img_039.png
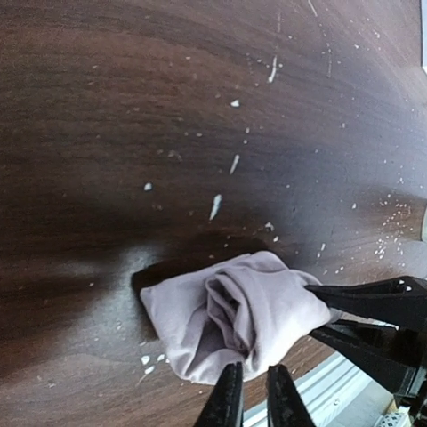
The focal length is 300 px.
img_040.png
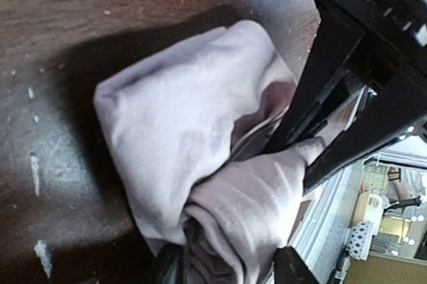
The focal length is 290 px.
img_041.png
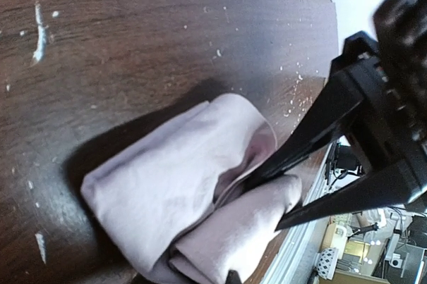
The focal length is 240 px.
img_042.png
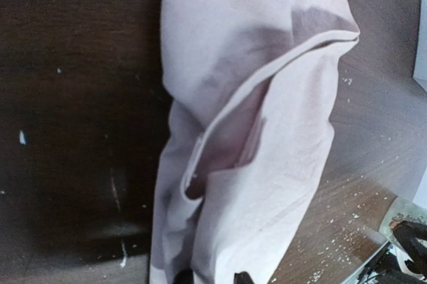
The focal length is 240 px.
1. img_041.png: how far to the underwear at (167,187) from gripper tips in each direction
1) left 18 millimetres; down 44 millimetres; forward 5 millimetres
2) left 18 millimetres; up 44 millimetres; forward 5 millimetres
2
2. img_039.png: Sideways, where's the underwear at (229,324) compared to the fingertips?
left 12 millimetres
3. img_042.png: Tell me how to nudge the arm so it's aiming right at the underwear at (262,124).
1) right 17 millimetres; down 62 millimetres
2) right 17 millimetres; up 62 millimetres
2
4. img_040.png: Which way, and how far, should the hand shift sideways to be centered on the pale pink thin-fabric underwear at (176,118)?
left 16 millimetres
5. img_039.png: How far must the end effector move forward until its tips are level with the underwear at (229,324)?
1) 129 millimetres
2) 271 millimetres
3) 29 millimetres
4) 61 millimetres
3
